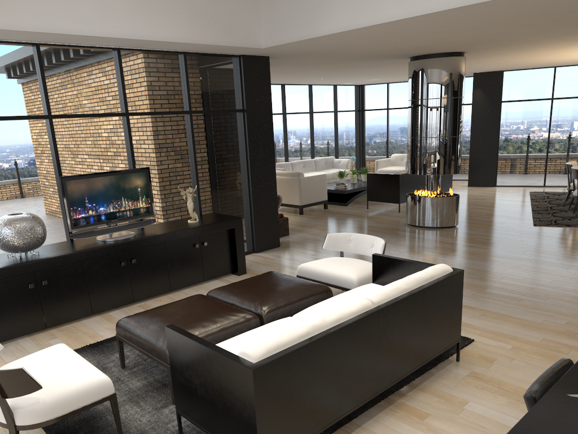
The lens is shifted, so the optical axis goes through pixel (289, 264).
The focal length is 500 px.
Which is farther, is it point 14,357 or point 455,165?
point 455,165

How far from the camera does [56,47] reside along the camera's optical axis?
5.16m

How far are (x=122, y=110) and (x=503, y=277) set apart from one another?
480 centimetres

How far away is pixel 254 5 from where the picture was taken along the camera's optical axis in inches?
235

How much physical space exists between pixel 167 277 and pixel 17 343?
5.47ft

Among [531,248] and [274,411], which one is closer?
[274,411]

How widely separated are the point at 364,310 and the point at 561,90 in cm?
1111

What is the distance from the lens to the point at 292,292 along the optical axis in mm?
4231

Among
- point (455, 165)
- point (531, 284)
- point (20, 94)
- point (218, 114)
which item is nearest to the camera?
point (20, 94)

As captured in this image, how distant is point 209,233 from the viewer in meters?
5.92

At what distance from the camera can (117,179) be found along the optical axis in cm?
534

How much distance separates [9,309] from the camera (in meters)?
4.62

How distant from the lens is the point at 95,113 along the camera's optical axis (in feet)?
18.0

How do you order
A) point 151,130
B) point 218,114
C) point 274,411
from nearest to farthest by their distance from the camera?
point 274,411 → point 151,130 → point 218,114

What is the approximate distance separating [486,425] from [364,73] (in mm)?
8949

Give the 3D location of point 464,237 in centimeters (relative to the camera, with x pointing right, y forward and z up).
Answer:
(270, 768, 42)

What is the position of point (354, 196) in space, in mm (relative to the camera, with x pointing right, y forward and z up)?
(1453, 11013, 1511)

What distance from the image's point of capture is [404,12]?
469 cm

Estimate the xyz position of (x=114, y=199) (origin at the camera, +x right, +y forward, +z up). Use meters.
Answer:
(-1.87, 5.36, 0.70)

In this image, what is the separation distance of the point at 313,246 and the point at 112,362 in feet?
13.5

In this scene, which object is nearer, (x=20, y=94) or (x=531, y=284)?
(x=20, y=94)

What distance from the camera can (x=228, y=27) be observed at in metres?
5.78

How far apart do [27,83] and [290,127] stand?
847 cm
